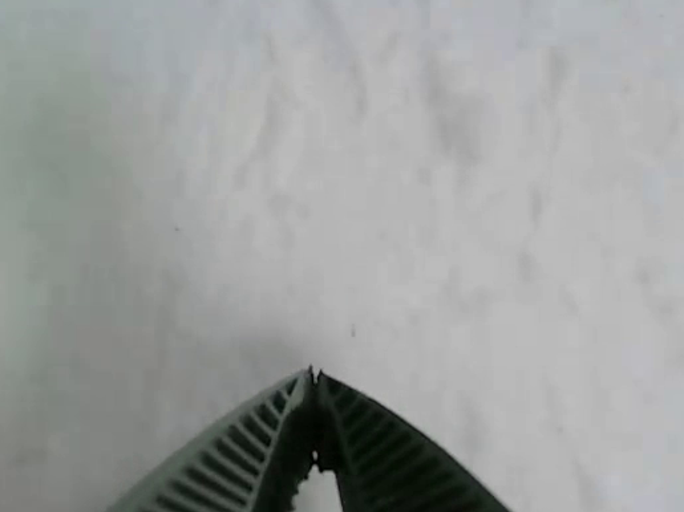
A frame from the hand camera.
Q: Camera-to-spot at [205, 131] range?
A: around 0.173 m
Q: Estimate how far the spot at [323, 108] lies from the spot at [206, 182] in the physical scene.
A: around 0.041 m
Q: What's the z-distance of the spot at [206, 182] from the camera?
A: around 0.172 m
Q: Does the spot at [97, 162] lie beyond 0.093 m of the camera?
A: yes
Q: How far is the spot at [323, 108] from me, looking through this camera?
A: around 0.179 m
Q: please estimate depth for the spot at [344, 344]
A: around 0.166 m
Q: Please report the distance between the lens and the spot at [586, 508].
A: around 0.162 m
